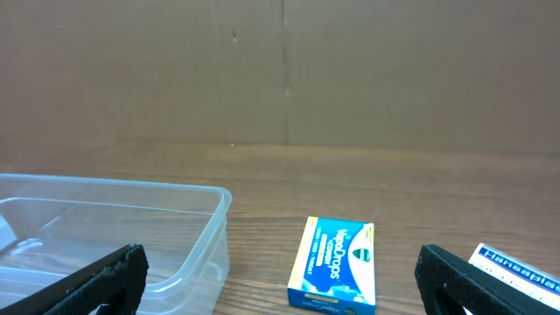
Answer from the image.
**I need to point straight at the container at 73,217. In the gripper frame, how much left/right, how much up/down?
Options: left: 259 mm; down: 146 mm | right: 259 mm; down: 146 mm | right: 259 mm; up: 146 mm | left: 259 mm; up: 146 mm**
left: 259 mm; down: 146 mm

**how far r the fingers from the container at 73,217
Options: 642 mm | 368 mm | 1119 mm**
368 mm

